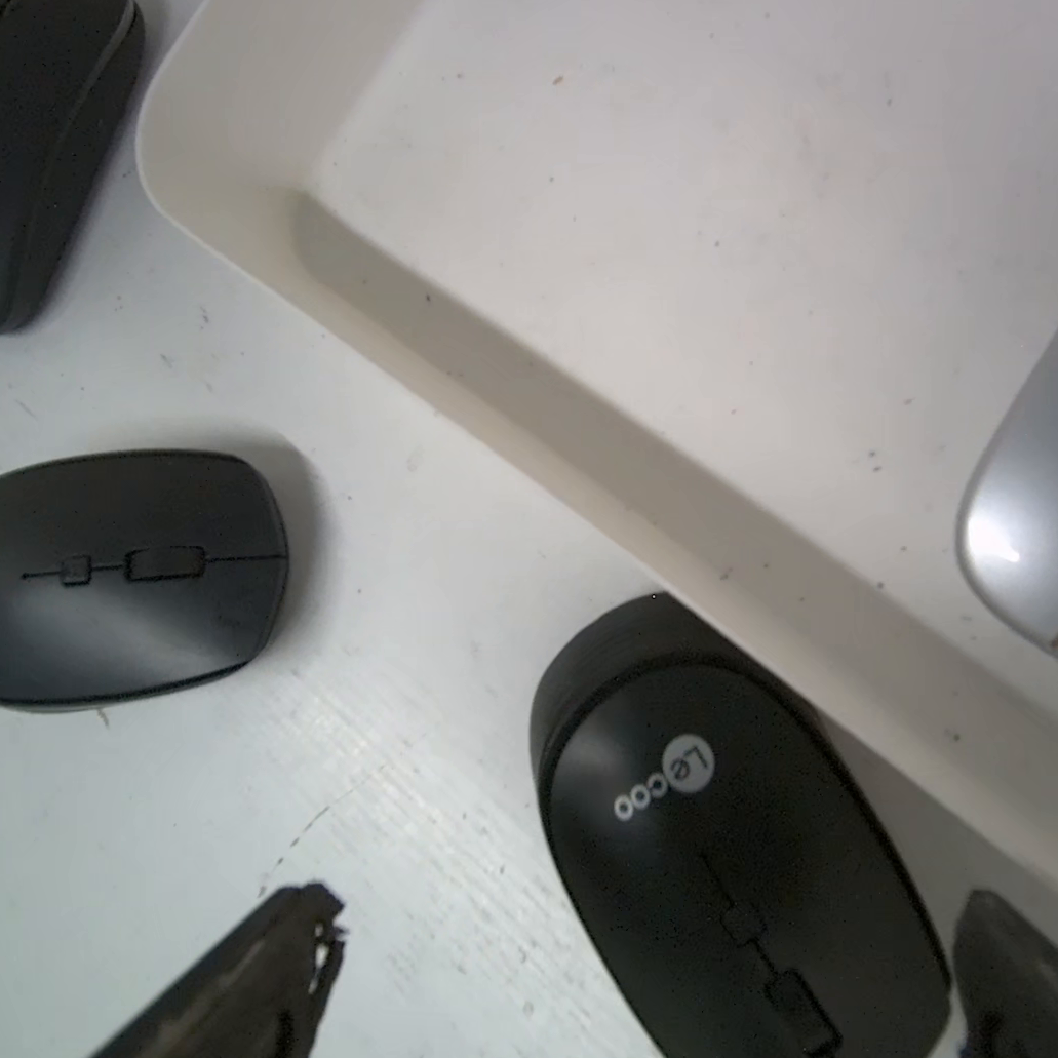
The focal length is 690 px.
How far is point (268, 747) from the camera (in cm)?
17.4
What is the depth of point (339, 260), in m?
0.188
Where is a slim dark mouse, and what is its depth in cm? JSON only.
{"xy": [104, 574], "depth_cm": 15.9}
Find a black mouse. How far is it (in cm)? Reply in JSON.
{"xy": [740, 890], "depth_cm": 12.2}
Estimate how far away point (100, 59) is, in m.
0.202
